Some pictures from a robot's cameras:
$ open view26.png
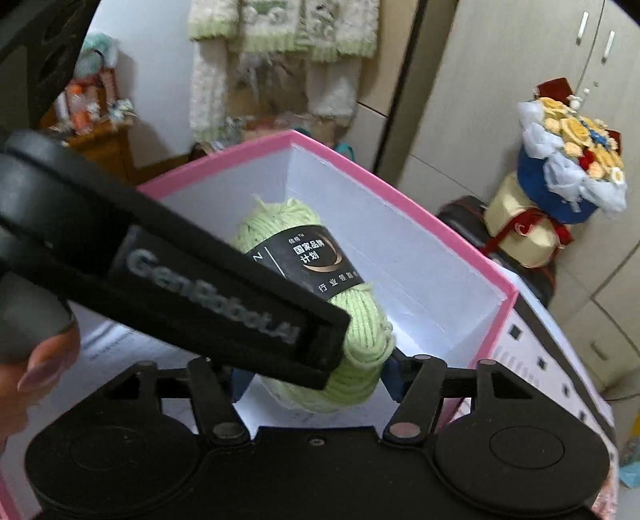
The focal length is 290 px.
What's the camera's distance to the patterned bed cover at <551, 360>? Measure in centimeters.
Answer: 26.3
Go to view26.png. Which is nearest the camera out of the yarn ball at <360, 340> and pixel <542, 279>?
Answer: yarn ball at <360, 340>
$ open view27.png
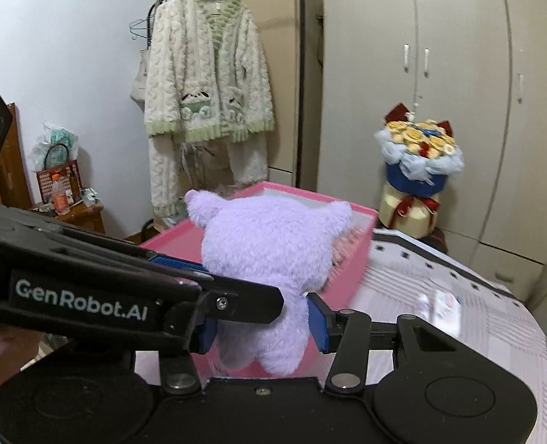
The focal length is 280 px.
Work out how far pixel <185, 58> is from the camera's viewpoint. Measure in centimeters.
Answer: 86.9
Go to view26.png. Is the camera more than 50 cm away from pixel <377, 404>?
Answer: no
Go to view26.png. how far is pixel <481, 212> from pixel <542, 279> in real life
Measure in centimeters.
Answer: 22.8
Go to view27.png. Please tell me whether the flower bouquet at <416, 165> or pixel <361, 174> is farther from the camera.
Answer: pixel <361, 174>
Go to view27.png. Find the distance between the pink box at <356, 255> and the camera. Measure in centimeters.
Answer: 32.4
